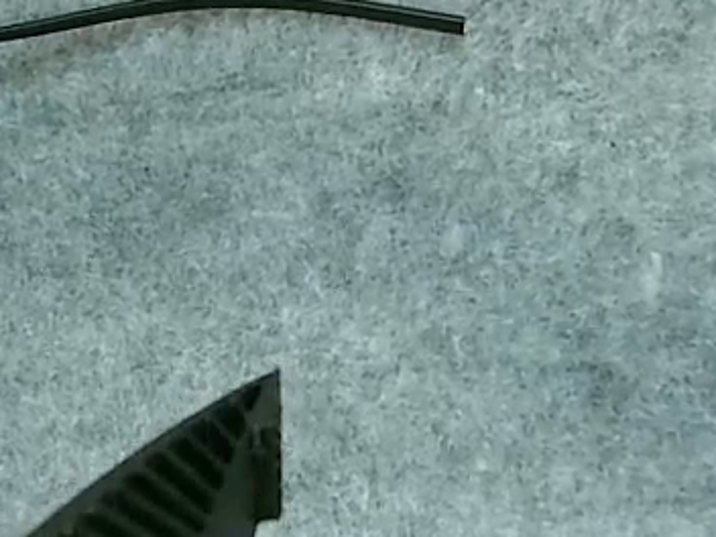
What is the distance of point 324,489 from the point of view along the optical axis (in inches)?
8.24

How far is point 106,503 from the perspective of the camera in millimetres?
101

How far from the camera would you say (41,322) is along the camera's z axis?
221 millimetres

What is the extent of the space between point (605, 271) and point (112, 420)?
4.68 inches

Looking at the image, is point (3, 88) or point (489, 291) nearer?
point (489, 291)

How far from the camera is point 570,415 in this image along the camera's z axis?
0.645ft

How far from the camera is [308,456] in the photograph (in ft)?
0.69

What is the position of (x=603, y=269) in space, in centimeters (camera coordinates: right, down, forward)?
(5.1, 0.0, 19.3)

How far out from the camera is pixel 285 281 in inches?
8.19

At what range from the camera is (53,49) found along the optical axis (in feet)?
0.71

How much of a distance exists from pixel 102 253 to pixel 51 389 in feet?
0.12

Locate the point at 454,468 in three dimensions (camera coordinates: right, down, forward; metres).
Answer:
(0.021, 0.044, 0.202)

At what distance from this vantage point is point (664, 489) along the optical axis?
0.19 m

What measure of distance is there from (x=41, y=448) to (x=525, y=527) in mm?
117

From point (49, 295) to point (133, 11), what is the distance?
0.07m

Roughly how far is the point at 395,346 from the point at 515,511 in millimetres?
44

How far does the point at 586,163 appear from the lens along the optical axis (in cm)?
19.3

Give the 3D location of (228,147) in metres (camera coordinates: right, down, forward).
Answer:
(-0.030, -0.028, 0.209)

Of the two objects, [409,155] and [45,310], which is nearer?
[409,155]

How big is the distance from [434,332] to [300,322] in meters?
0.03
